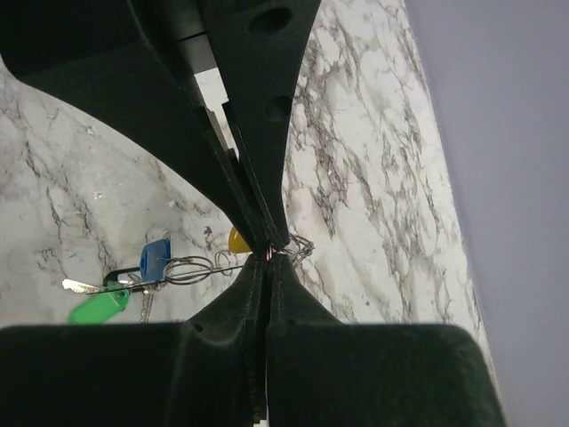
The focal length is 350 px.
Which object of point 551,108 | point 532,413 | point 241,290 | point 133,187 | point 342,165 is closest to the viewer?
point 241,290

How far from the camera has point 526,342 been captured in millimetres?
593

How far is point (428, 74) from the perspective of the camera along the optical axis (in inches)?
26.62

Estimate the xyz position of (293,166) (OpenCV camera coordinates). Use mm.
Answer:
(8, -62, 439)

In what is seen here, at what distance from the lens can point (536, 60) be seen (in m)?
0.53

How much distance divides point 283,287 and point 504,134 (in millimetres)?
626

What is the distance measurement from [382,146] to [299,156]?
0.18 metres

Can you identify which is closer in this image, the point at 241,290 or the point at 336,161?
the point at 241,290

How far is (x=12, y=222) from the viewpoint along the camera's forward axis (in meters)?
0.27

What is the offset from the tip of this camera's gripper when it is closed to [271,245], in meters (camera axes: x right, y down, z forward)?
(-0.001, -0.007, 0.001)

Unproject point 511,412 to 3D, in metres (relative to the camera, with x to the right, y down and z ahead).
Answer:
(0.410, 0.358, 0.628)

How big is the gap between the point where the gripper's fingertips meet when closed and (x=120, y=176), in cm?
23.1

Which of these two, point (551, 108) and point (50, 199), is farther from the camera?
point (551, 108)

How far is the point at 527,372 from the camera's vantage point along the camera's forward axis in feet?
1.96

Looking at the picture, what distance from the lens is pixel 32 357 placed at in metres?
0.03

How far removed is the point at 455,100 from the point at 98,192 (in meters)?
0.62

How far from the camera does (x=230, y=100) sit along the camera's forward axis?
0.272ft

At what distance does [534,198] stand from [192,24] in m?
0.64

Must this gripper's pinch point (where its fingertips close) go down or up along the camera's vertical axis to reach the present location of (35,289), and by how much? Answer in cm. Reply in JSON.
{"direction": "down", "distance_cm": 3.8}

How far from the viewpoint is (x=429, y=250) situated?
0.58 meters

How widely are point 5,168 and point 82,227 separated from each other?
0.07m

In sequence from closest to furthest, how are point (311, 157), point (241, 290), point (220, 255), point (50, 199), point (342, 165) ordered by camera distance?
point (241, 290) → point (50, 199) → point (220, 255) → point (311, 157) → point (342, 165)

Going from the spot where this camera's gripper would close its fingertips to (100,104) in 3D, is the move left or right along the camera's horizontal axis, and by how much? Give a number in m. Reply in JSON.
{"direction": "left", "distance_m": 0.031}

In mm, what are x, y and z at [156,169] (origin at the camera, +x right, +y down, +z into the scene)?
(-127, -45, 338)

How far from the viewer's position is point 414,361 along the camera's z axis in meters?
0.03

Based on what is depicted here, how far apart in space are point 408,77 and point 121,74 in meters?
0.67

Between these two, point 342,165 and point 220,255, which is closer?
point 220,255
